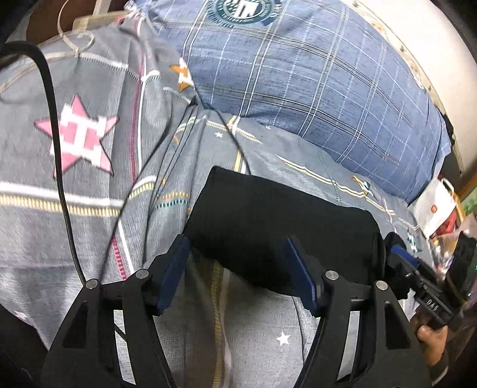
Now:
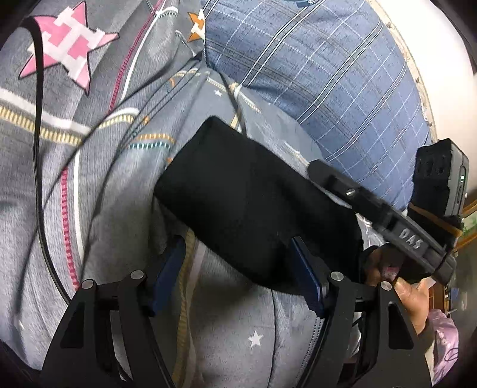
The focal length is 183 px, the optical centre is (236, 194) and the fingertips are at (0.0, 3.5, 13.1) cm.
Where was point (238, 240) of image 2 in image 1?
[253, 262]
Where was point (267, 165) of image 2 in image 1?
[271, 193]
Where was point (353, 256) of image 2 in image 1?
[373, 256]
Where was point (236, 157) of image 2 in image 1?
[240, 196]
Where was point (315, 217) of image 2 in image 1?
[329, 224]
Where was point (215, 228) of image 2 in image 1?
[232, 255]
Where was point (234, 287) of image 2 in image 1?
[258, 298]
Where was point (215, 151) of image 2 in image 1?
[222, 196]
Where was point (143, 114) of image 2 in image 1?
[160, 177]
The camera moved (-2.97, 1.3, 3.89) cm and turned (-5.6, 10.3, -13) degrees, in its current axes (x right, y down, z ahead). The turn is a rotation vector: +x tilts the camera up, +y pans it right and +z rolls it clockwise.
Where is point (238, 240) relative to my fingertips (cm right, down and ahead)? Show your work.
Match in image 1: (253, 262)
Lens distortion: small
With the camera's turn undone = (253, 262) rotated by (5.6, -10.3, 13) degrees = (207, 241)
Parallax in x = 207 - 238 = -31 px
Pixels from centre = 207 - 236 = -29 px
Depth = (focal length * move right - pixels from centre * move ahead) / parallax = (183 * (-2.97) - (-29) * 3.89) / (-31) = (-543.51 - (-112.81)) / (-31) = -430.7 / (-31) = 13.9 cm
Right of the camera = (x - centre x) * depth / focal length = (238 - 236) * 13.9 / 183 = 0.2 cm
Down from the camera = (y - centre y) * depth / focal length = (240 - 194) * 13.9 / 183 = 3.5 cm
From the fingertips = (right, down, depth) - fingertips = (0.2, 3.5, 13.9) - (0.0, 3.5, 13.1) = (0.2, 0.0, 0.8) cm
Between the fingers? maybe
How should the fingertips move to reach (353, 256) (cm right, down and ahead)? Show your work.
Match in image 1: (373, 256)
Lens distortion: too large to triangulate
Depth ≈ 20.5 cm
Right of the camera ≈ 16.1 cm
Down from the camera ≈ 8.6 cm
From the fingertips = (right, down, depth) - fingertips = (16.1, 8.6, 20.5) - (0.0, 3.5, 13.1) = (16.1, 5.1, 7.4) cm
Between the fingers? no
